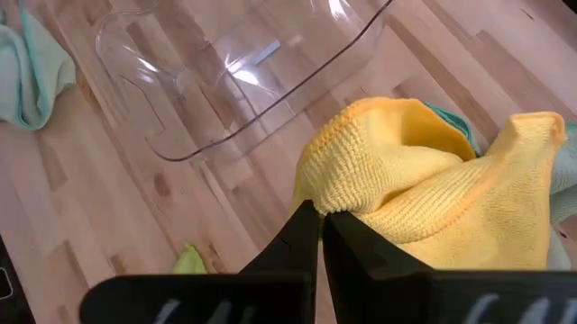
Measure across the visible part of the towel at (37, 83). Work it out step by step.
True size ≈ 15.0 cm
Opposite edges: (37, 22), (37, 129)
Apparent size = 129 − 22 = 107 px
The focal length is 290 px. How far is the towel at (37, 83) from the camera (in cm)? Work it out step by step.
Distance = focal length × true size / apparent size = 290 × 15.0 / 107 = 40.7 cm
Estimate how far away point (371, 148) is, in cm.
11.1
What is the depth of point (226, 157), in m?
0.354
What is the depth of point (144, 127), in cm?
38.3
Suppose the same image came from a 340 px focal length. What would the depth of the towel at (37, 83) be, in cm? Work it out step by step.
Distance = focal length × true size / apparent size = 340 × 15.0 / 107 = 47.7 cm
